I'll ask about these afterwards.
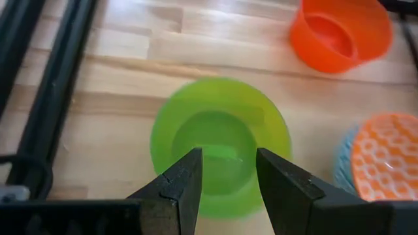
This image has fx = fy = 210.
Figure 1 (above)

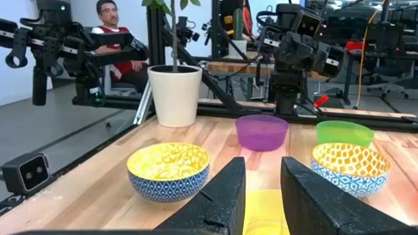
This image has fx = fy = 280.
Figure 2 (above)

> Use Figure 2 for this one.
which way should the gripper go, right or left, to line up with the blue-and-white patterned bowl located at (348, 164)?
right
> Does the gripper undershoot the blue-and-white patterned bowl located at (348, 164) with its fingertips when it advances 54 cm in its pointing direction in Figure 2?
no
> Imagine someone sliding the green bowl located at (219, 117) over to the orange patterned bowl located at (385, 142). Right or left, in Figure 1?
right
